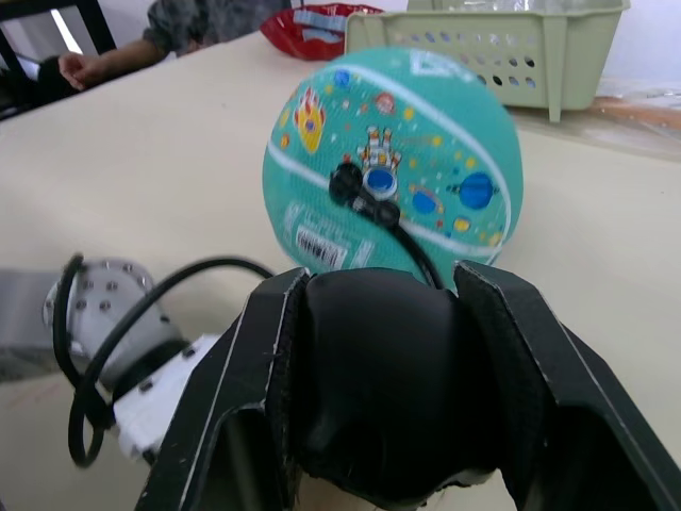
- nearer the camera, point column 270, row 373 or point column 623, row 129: point column 270, row 373
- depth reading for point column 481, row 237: 0.232 m
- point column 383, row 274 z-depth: 0.089 m
